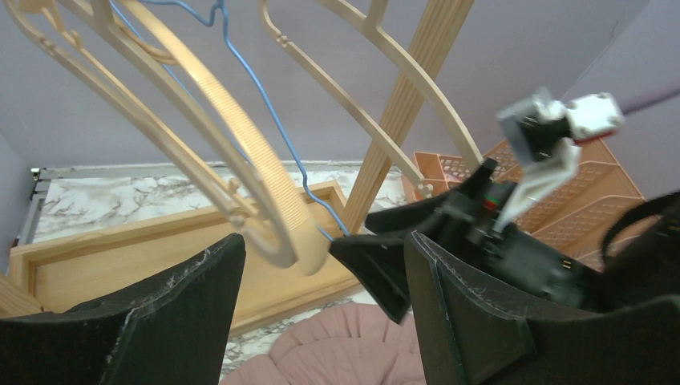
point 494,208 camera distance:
20 cm
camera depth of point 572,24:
70 cm
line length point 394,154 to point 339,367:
35 cm
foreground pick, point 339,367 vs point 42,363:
point 42,363
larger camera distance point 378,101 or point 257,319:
point 378,101
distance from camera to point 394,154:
39 cm
